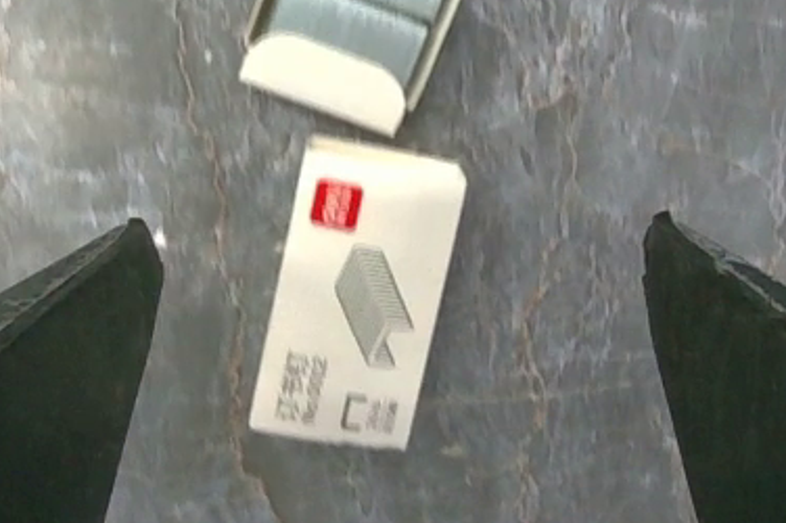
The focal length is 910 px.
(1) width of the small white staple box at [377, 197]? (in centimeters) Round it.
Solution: 3 cm
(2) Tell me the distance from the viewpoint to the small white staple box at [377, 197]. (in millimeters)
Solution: 161 mm
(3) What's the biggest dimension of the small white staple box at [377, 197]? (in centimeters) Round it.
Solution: 6 cm
